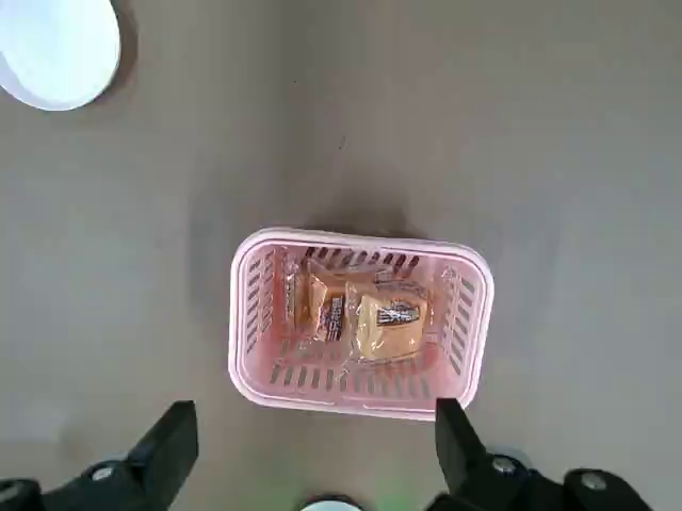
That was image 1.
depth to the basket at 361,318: 48 centimetres
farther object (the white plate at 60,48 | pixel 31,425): Pixel 31,425
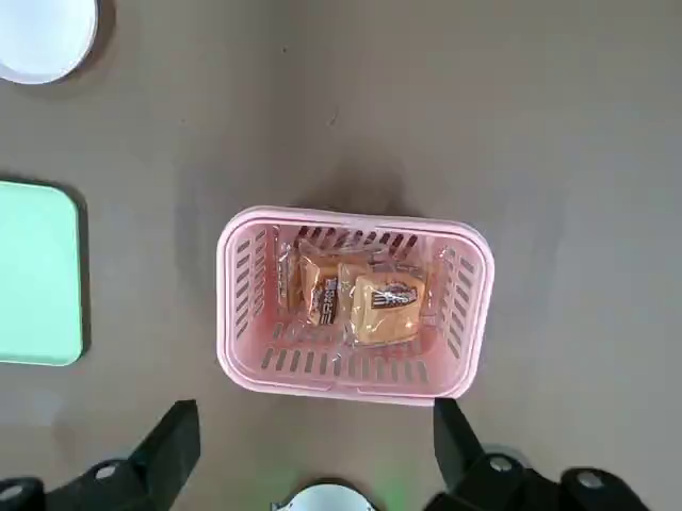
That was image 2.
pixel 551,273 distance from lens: 55 centimetres
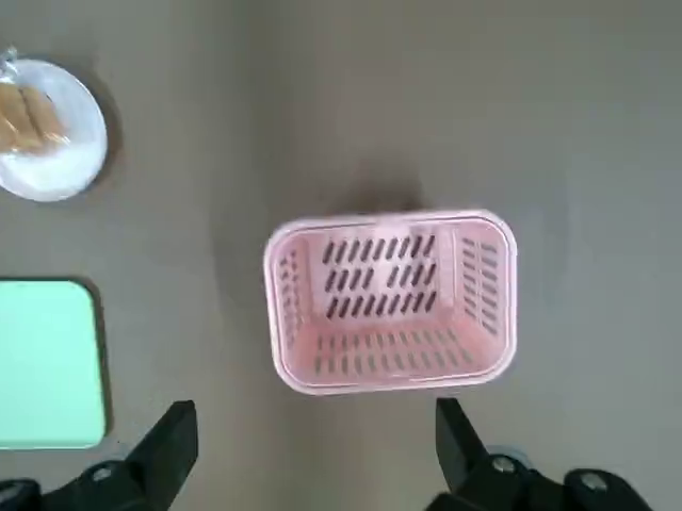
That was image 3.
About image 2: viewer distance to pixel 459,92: 50 centimetres
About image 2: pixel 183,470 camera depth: 13 centimetres
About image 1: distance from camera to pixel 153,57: 53 centimetres
